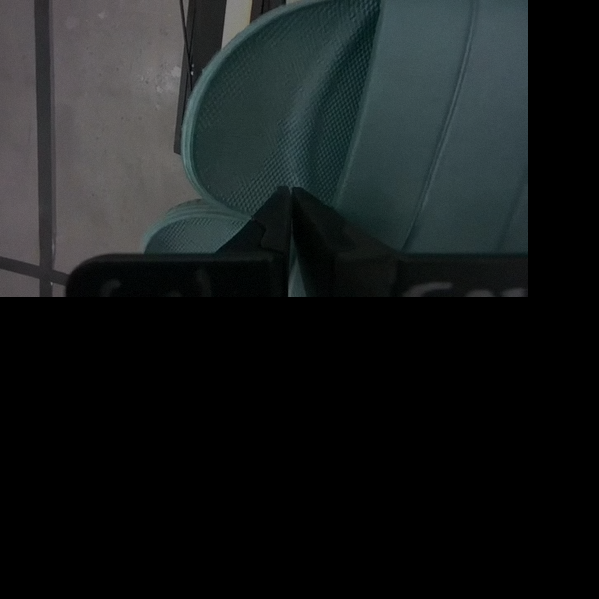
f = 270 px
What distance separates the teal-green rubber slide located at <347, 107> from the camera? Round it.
Roughly 0.11m

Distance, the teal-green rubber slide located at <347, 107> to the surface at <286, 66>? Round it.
Roughly 0.03m

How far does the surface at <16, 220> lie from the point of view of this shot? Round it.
Roughly 1.31m

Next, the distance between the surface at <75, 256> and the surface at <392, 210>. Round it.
Roughly 1.61m

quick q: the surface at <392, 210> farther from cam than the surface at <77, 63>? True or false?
False

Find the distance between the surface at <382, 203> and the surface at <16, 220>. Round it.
Roughly 1.79m

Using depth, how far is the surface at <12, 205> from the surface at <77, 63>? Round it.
Roughly 0.80m

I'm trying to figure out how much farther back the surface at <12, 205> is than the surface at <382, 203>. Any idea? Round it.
Roughly 1.20m

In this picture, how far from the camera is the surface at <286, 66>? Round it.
Roughly 0.11m

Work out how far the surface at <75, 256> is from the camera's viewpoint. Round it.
Roughly 1.29m

